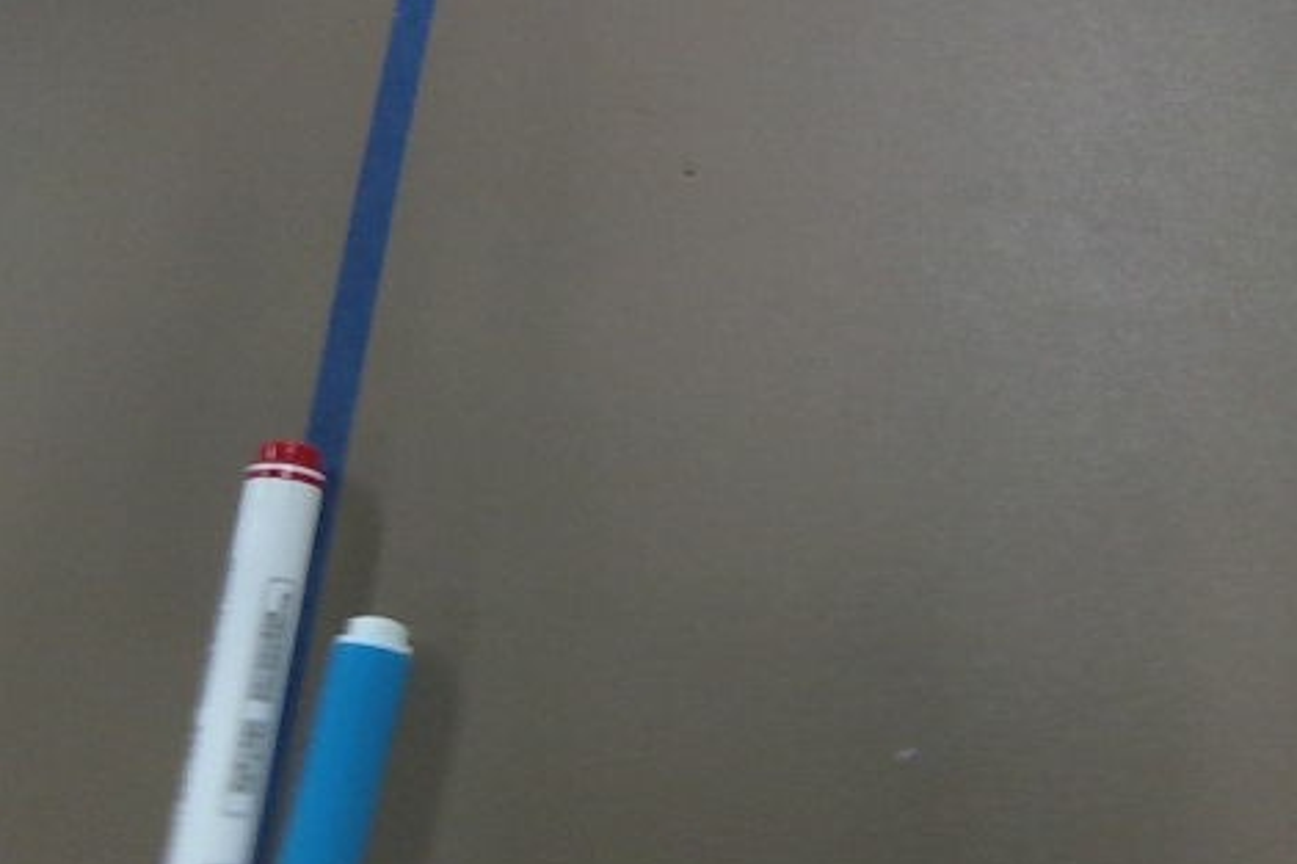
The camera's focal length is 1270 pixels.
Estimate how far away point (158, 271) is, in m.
0.301
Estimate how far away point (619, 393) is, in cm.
27.9
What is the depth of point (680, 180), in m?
0.299
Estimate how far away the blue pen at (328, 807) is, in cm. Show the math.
Physical size ≈ 1.5 cm
Edges: (295, 798), (372, 819)
Size in the image = √((372 - 295)² + (819 - 798)²) = 80 px
Depth = focal length × physical size / size in the image = 1270 × 1.5 / 80 = 23.8 cm
